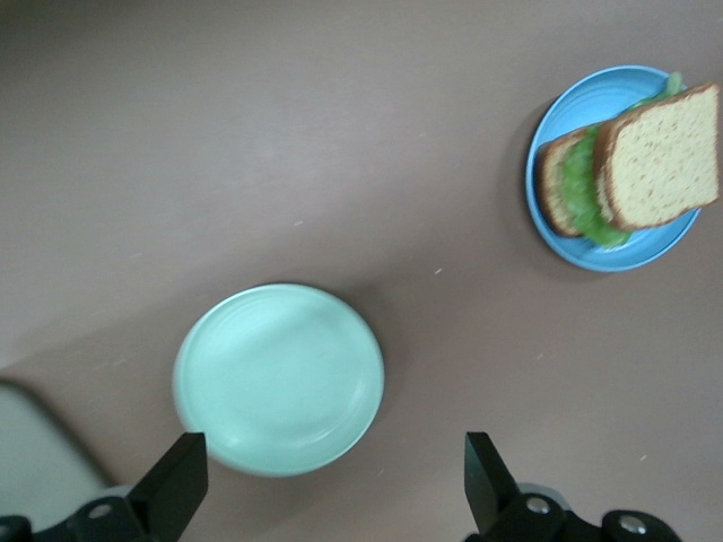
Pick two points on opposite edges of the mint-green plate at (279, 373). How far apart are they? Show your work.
True size ≈ 19.9 cm
Opposite edges: (216, 306), (344, 452)
Apparent size = sqrt((344 - 216)^2 + (452 - 306)^2) = 194 px
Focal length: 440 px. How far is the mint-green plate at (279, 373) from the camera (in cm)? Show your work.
Distance from the camera = focal length * true size / apparent size = 440 * 19.9 / 194 = 45.1 cm
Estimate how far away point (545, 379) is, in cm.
49.1
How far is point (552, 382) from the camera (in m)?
0.493
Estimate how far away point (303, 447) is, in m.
0.457
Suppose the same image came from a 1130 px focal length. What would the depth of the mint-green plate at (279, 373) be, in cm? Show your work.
Distance from the camera = focal length * true size / apparent size = 1130 * 19.9 / 194 = 115.9 cm
